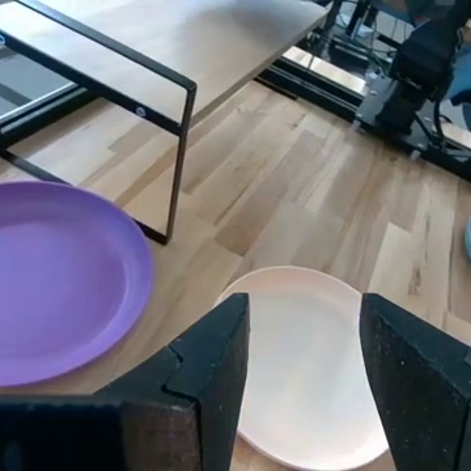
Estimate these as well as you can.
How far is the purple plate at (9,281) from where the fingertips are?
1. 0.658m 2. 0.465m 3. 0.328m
3.

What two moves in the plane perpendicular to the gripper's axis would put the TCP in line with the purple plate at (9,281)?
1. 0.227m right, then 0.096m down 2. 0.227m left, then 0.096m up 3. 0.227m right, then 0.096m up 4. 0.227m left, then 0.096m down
4.

